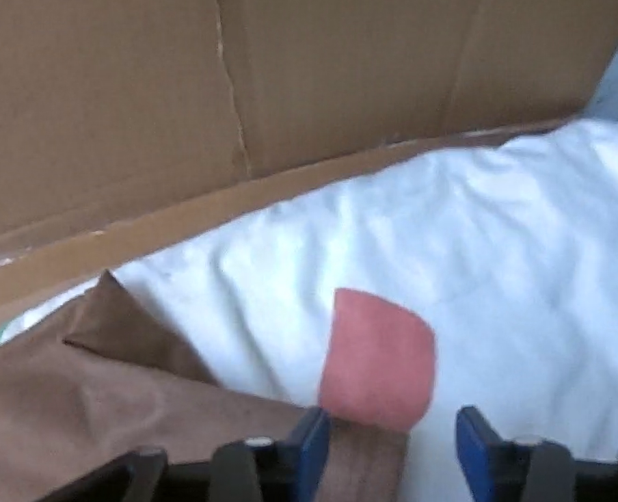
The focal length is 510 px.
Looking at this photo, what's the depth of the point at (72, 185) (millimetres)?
It's about 233 millimetres away.
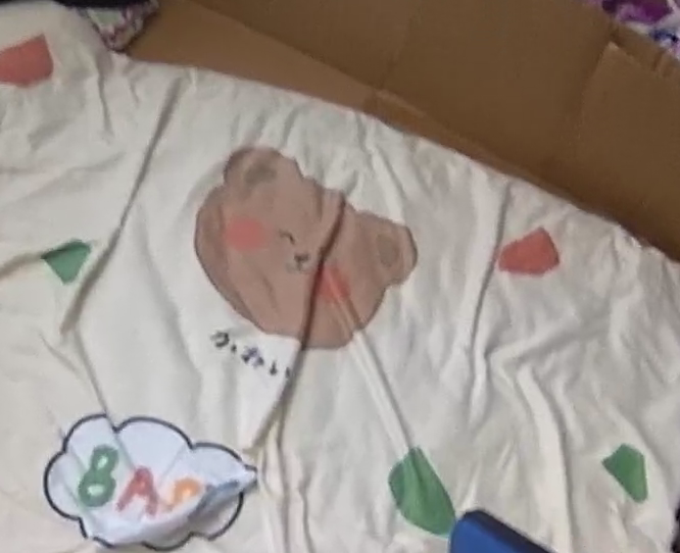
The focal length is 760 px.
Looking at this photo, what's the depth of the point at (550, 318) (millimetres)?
It's about 689 millimetres away.
